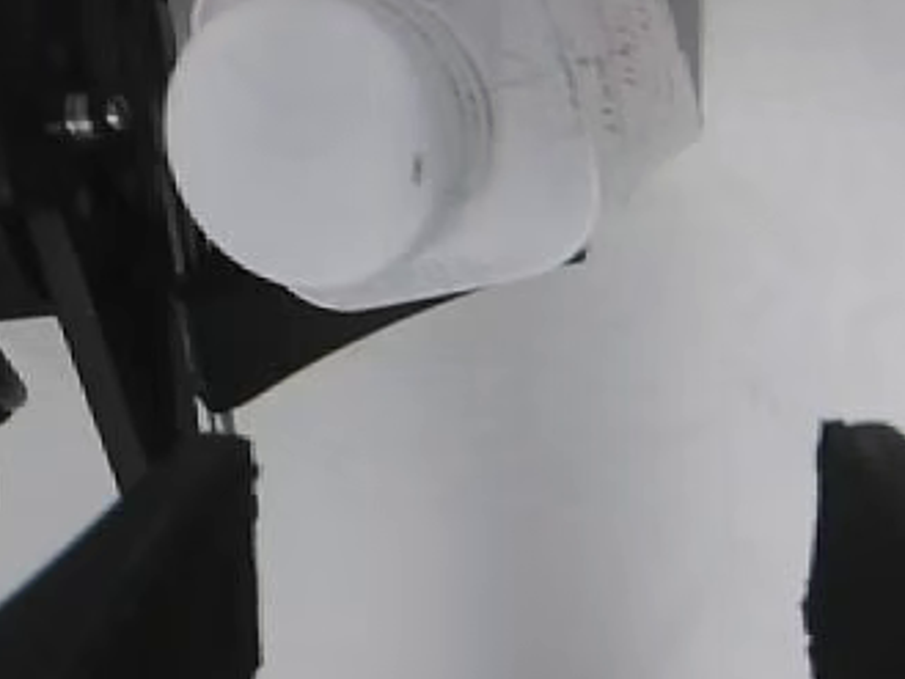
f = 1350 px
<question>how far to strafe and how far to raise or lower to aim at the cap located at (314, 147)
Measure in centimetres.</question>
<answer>2.6 cm left, 1.5 cm up</answer>
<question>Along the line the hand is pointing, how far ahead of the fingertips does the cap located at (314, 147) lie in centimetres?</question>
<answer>~5.9 cm</answer>
